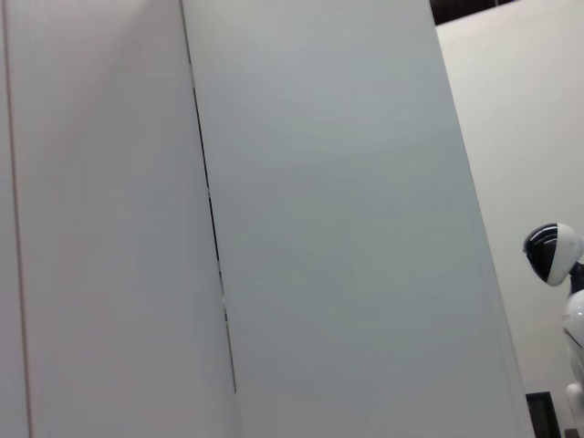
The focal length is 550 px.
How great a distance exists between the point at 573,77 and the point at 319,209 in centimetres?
214.6

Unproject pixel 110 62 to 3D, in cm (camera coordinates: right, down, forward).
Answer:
(-22.2, -20.2, 71.1)

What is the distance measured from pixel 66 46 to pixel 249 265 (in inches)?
15.41

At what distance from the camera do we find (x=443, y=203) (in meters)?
0.772

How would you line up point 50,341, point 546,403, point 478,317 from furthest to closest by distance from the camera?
point 546,403 > point 478,317 > point 50,341

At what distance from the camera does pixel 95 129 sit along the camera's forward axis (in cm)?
64.6

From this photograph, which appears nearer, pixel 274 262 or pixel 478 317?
pixel 478 317

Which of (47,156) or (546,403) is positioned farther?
(546,403)

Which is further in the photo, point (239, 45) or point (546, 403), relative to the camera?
point (546, 403)

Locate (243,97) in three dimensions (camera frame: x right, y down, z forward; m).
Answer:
(-0.069, -0.201, 0.901)

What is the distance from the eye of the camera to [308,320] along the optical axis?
805 mm

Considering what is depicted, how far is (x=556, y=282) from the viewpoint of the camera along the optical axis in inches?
74.82

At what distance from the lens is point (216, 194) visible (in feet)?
2.904

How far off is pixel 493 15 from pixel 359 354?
7.661ft

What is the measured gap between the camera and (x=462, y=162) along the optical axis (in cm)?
77.4

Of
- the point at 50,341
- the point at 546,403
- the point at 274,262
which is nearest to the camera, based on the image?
the point at 50,341

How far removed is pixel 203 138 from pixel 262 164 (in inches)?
4.63

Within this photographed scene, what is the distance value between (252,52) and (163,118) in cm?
20.1

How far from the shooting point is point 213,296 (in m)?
0.826

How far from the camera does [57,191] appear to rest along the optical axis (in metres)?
0.560

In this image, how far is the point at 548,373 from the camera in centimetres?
249.2

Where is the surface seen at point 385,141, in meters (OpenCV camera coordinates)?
(0.145, -0.116, 0.812)

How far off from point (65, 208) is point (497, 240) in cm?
225.2
